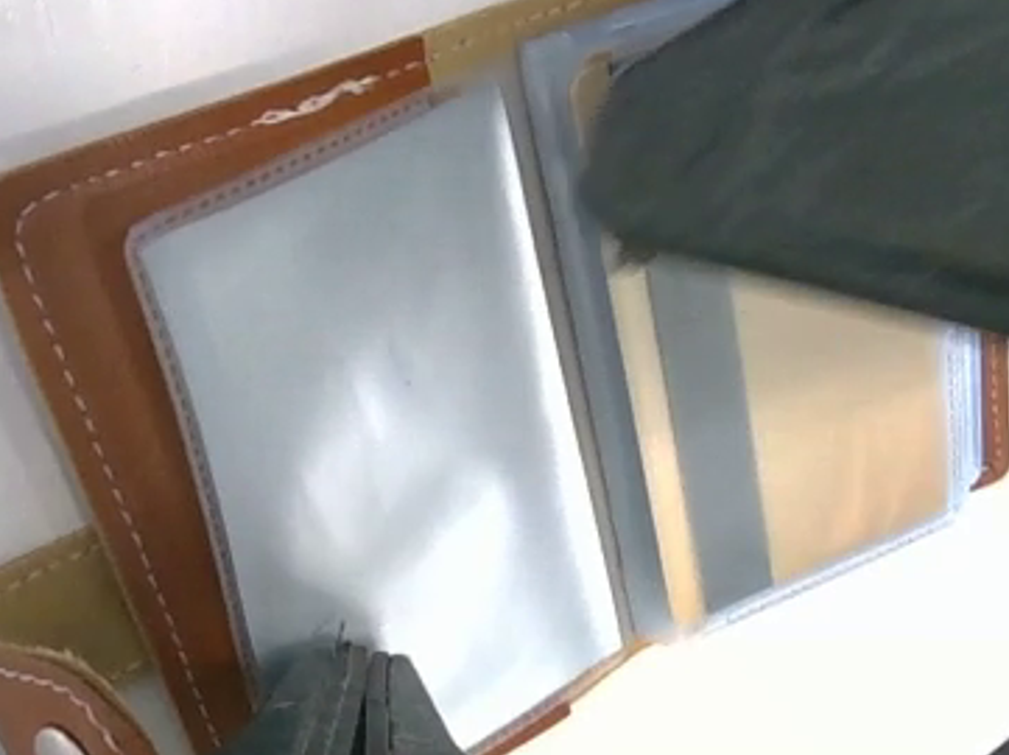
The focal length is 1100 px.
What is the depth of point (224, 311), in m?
0.130
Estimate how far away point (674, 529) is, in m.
0.166
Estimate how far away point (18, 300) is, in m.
0.122
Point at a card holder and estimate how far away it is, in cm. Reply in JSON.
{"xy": [328, 415], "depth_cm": 14.0}
